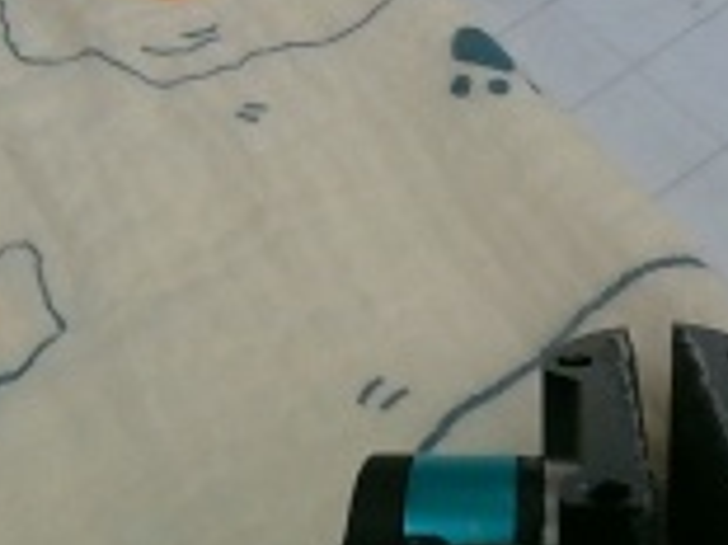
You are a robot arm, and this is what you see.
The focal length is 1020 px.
Looking at this photo, what's the depth of the point at x=537, y=115? Round it.
15cm.
Is the point at x=124, y=467 set back farther from the camera than the point at x=265, y=21?
No.
How far from the point at x=349, y=124 is the point at x=199, y=350? Round it.
4cm.
Distance, the point at x=124, y=467 to the point at x=147, y=11? Round it.
8cm.
Which one is more in the foreground, the point at x=147, y=11 or the point at x=349, y=124?
The point at x=349, y=124.
How far is the point at x=265, y=21 away from the point at x=91, y=373? Round it.
6cm.
